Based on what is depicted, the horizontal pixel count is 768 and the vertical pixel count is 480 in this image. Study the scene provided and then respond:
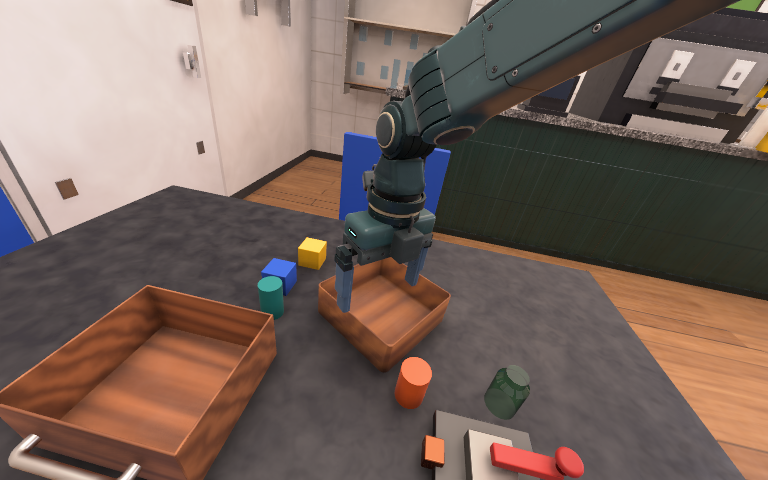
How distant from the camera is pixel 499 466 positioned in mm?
325

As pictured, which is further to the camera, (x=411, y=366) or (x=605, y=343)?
(x=605, y=343)

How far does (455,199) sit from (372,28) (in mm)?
2062

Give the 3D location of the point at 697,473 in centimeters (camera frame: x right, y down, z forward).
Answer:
(43.7, 32.5, 39.5)

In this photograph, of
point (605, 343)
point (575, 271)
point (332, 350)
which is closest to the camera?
point (332, 350)

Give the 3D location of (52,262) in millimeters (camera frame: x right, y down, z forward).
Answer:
(-653, 44, 560)

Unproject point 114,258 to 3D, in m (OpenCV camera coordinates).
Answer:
(-0.563, 0.039, 0.593)

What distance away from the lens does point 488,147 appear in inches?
82.39

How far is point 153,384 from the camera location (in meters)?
0.390

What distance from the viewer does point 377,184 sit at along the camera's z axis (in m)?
0.314

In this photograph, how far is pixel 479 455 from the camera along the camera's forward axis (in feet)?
1.112

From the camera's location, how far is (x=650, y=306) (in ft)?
6.585

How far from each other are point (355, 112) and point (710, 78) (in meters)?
2.982

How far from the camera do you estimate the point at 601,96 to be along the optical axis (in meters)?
2.024

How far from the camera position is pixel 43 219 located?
1168 mm

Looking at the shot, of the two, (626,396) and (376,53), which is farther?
(376,53)

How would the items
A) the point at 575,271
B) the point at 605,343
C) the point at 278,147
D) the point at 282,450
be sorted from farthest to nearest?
the point at 278,147, the point at 575,271, the point at 605,343, the point at 282,450

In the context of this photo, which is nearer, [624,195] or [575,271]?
[575,271]

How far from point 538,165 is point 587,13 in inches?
89.19

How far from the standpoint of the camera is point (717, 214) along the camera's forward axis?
81.01 inches

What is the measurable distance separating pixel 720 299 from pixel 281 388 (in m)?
3.316

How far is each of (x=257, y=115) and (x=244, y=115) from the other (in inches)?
7.51

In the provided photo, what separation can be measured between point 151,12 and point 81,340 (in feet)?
5.993
